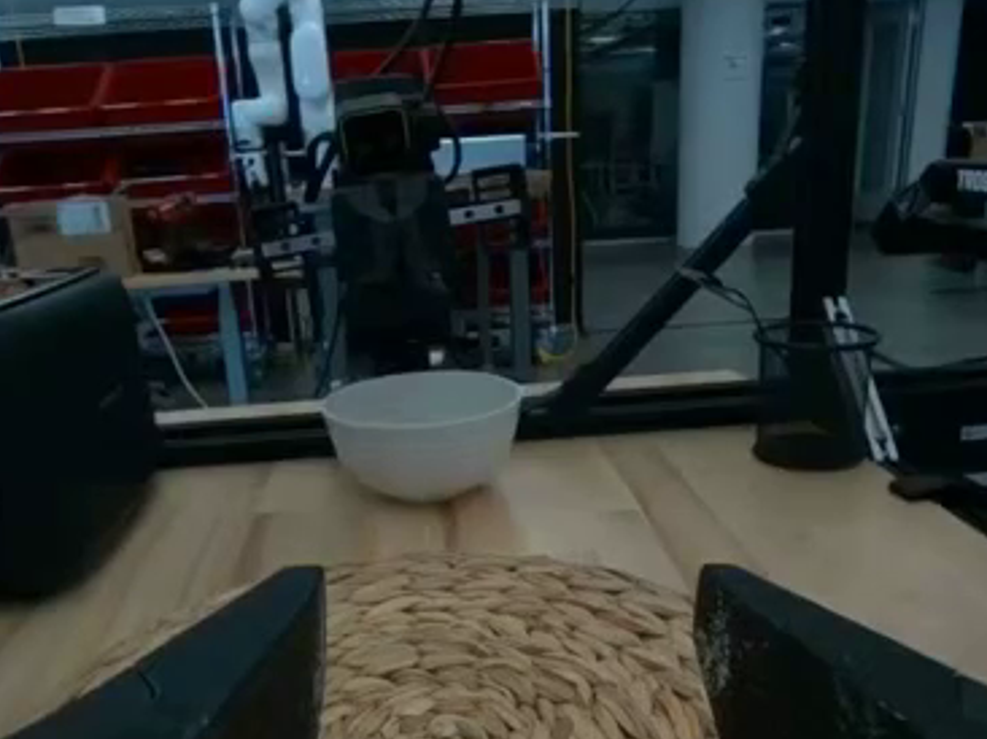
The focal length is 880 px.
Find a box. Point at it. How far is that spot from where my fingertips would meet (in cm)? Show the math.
Where the fingertips would meet: at (531, 611), depth ≈ 11.0 cm
Box: at (71, 233), depth ≈ 277.6 cm
Ahead = object depth − fingertip depth = 277.6 − 11.0 = 266.6 cm
Right of the fingertips ≈ -122.1 cm
Down from the fingertips ≈ -73.8 cm
Total distance = √(ahead² + right² + down²) = √(266.6² + (-122.1)² + (-73.8)²) = 302.4 cm
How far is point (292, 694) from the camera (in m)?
0.088
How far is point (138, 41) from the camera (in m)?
4.360
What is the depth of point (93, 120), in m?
4.278
